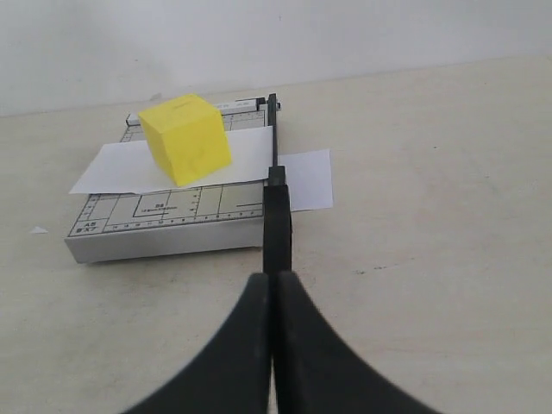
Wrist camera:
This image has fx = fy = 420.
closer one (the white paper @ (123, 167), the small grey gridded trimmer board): The small grey gridded trimmer board.
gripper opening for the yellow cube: 79 mm.
